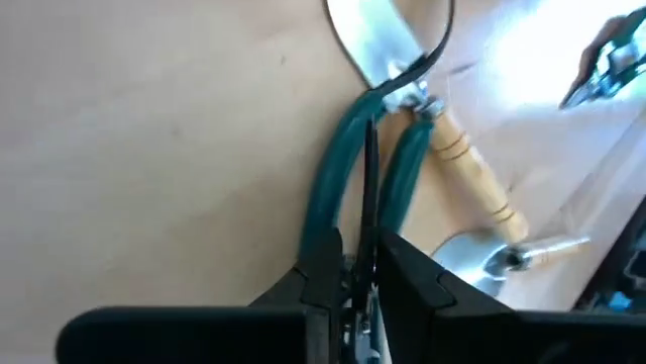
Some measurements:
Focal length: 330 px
- In this picture, how far from the camera is point [450, 291]? Reply in plain English.
- The camera is separated from point [450, 291] by 2.5 inches.
- How much is the distance from point [273, 39] to point [104, 137]? Reply in plain English.
- Going straight from point [273, 39] to point [104, 137] covers 2.8 inches.
- Now find how far point [59, 70] is from point [630, 95]. Reply in plain English.
- Measured point to point, point [630, 95] and point [59, 70] are 17.7 inches apart.
- How far does point [34, 110] lie from the point of view of this shot? Reply in plain English.
- The depth at point [34, 110] is 3.8 inches.
- I'd like to know the distance between point [34, 110] and point [450, 291]. Reply in plain English.
- The estimated distance from point [450, 291] to point [34, 110] is 4.8 inches.
- Point [273, 39] nearer to the lens than point [568, 187]?
- yes
